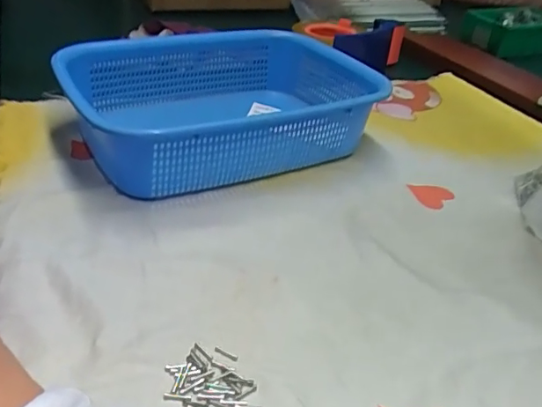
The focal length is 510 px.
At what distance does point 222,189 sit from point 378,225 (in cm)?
13.5

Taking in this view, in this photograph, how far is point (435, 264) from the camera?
0.38 metres

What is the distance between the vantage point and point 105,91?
0.53 m

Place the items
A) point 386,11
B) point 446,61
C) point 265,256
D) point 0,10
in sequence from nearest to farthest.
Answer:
point 265,256
point 446,61
point 386,11
point 0,10

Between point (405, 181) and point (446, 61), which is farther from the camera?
point (446, 61)

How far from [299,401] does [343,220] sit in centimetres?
17.8

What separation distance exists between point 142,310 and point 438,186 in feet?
1.00

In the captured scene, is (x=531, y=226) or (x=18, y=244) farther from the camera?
(x=531, y=226)

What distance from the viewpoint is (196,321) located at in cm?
31.6

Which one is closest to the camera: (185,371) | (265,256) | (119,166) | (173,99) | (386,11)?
(185,371)

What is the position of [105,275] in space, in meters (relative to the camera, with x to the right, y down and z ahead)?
(-0.111, 0.048, 0.337)

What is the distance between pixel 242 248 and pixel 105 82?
25.8 cm

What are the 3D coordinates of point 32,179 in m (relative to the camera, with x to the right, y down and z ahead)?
(-0.200, -0.020, 0.419)

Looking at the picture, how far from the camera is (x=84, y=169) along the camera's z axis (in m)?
0.45

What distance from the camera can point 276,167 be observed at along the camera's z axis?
1.517 feet

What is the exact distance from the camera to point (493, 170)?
1.711ft

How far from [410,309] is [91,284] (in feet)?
0.69

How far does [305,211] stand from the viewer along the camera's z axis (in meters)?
0.42

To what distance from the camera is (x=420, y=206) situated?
0.45 meters

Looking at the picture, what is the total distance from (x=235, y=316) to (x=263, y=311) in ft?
0.07

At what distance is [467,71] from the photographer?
28.86 inches

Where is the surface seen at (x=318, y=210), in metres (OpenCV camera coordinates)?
(0.039, 0.006, 0.428)
